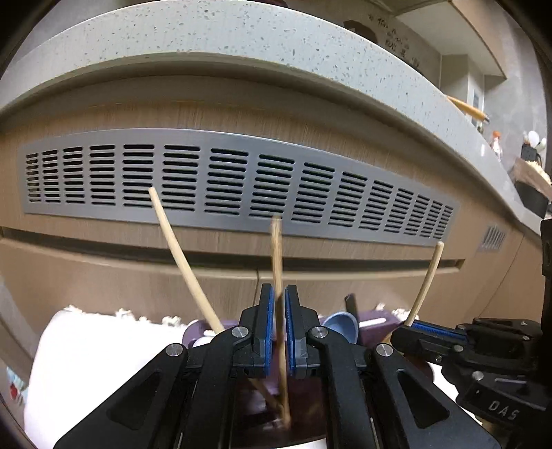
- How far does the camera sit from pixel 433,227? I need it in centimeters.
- 21.6cm.
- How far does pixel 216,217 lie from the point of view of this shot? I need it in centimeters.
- 15.0cm.
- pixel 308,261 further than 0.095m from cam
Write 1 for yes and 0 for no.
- 1
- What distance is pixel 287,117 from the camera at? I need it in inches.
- 5.1in.
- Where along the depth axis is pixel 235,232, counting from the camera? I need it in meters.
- 0.160m.
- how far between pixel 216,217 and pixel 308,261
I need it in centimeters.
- 10.3cm.
